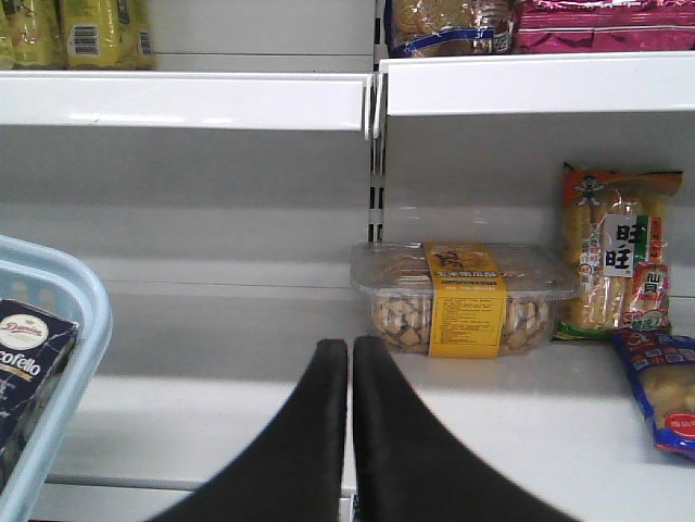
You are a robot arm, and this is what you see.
Checking: how far is the yellow label at (469, 307) from my camera right now, in m?
About 0.547 m
gripper aperture needed for the yellow label at (469, 307), in m?
About 0.073 m
Quick one: depth of the light blue basket, in m?
About 0.329 m
